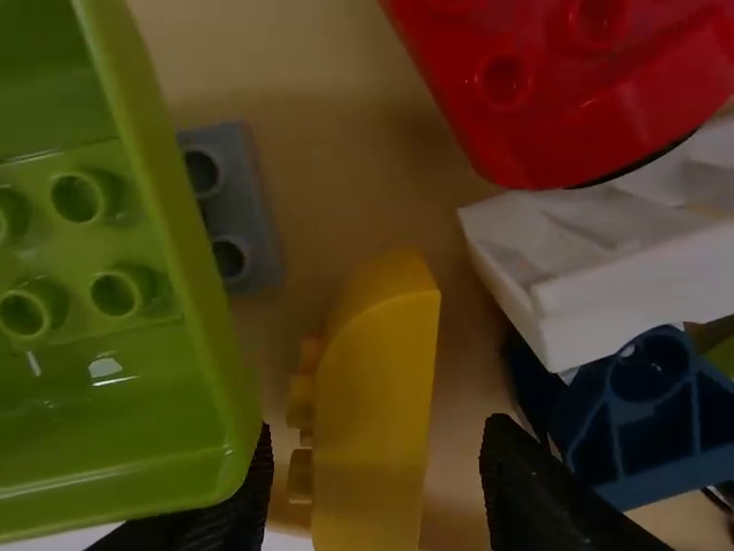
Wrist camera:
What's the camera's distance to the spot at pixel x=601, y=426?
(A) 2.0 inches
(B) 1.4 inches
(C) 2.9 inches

C

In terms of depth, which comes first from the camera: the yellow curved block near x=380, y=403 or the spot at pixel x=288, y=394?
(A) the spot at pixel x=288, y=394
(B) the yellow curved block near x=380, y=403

B

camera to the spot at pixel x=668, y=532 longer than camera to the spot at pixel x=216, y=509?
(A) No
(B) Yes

B

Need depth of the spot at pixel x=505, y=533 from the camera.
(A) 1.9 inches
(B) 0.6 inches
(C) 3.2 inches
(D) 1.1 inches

C

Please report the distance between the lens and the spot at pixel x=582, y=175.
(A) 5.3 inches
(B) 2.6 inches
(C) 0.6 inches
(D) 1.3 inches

B

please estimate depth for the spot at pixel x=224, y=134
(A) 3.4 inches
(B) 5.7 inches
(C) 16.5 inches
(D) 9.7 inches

A

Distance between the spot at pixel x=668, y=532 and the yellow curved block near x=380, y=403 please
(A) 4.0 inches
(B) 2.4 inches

A

